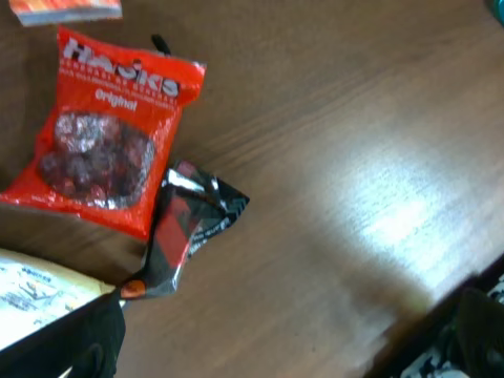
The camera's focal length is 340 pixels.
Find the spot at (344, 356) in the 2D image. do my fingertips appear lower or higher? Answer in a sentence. The fingertips are higher in the 2D image.
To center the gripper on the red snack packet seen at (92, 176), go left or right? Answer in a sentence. Pretty sure it's left.
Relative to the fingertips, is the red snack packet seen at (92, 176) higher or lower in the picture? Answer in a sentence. The red snack packet seen at (92, 176) is higher in the picture.
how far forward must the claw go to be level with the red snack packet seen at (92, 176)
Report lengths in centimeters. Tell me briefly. Approx. 18.3 cm.
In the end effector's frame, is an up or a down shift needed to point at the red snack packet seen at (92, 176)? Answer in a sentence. It's down in the gripper's frame.
